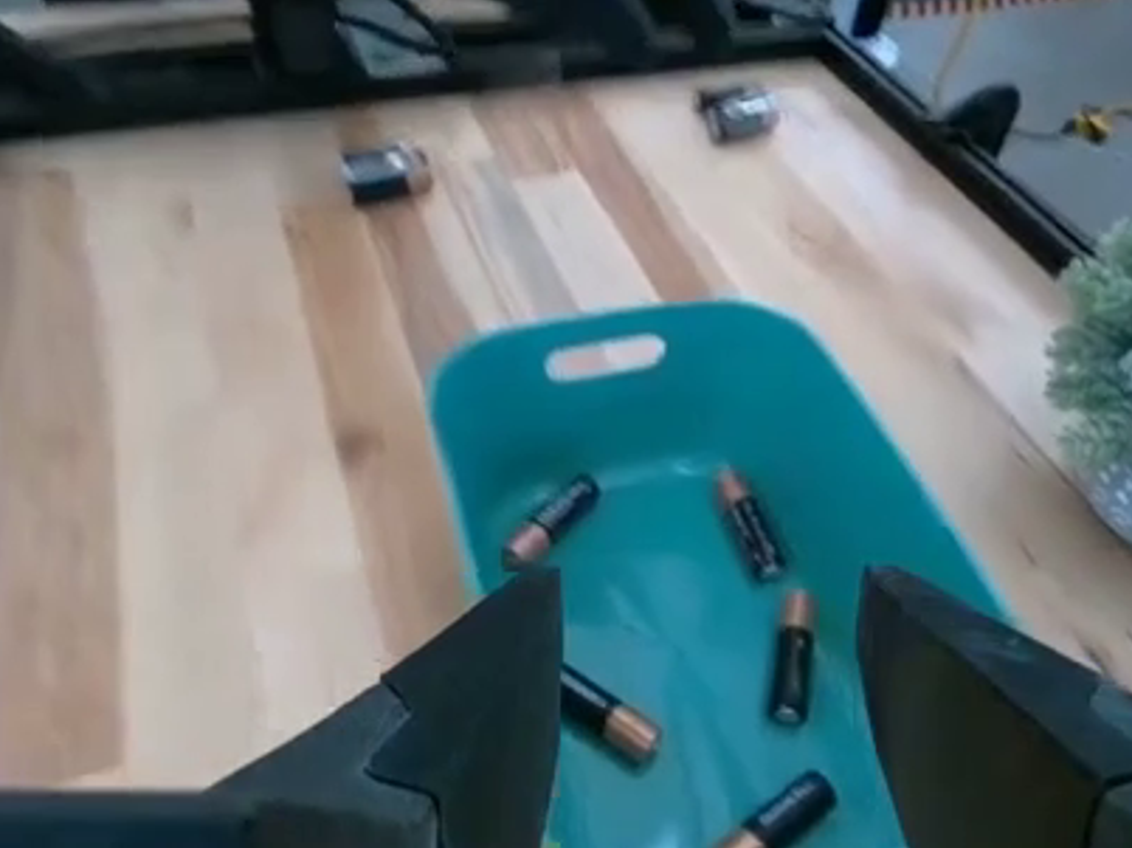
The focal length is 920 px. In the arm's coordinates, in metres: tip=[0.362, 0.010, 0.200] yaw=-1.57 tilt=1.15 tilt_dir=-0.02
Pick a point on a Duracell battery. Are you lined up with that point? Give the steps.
Duracell battery: at (770, 829)
Spot straight below the gripper: below the picture
Gap right in the picture ≈ 0.046 m
Gap up in the picture ≈ 0.053 m
Picture right, in the arm's axes = (cos(yaw), sin(yaw)) = (cos(-1.57), sin(-1.57)) = (0.001, -1.000)
Picture up, in the arm's axes = (-sin(yaw), cos(yaw)) = (1.000, 0.001)
Move = gap right × picture right + gap up × picture up = 0.046 × (0.001, -1.000) + 0.053 × (1.000, 0.001) = (0.053, -0.046) m
New position = tip + move = (0.362, 0.010) + (0.053, -0.046) = (0.415, -0.036) m
Length of the move = √(0.053² + (-0.046)²) = 0.070 m
Lined up (within 0.02 m)? 0.070 ≥ 0.02, so no
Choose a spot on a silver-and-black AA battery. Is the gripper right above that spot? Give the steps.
Silver-and-black AA battery: at (564, 508)
Spot straight below the gripper: below the picture
Gap right in the picture ≈ -0.022 m
Gap up in the picture ≈ 0.174 m
Picture right, in the arm's axes = (cos(yaw), sin(yaw)) = (cos(-1.57), sin(-1.57)) = (0.001, -1.000)
Picture up, in the arm's axes = (-sin(yaw), cos(yaw)) = (1.000, 0.001)
Move = gap right × picture right + gap up × picture up = -0.022 × (0.001, -1.000) + 0.174 × (1.000, 0.001) = (0.174, 0.022) m
New position = tip + move = (0.362, 0.010) + (0.174, 0.022) = (0.536, 0.032) m
Length of the move = √(0.174² + 0.022²) = 0.175 m
Lined up (within 0.02 m)? 0.175 ≥ 0.02, so no
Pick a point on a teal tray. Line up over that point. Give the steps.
Teal tray: at (747, 404)
Spot straight below the gripper: below the picture
Gap right in the picture ≈ 0.049 m
Gap up in the picture ≈ 0.210 m
Picture right, in the arm's axes = (cos(yaw), sin(yaw)) = (cos(-1.57), sin(-1.57)) = (0.001, -1.000)
Picture up, in the arm's axes = (-sin(yaw), cos(yaw)) = (1.000, 0.001)
Move = gap right × picture right + gap up × picture up = 0.049 × (0.001, -1.000) + 0.210 × (1.000, 0.001) = (0.210, -0.049) m
New position = tip + move = (0.362, 0.010) + (0.210, -0.049) = (0.572, -0.039) m
Length of the move = √(0.210² + (-0.049)²) = 0.216 m
Lined up already (within 0.02 m)? 0.216 ≥ 0.02, so no
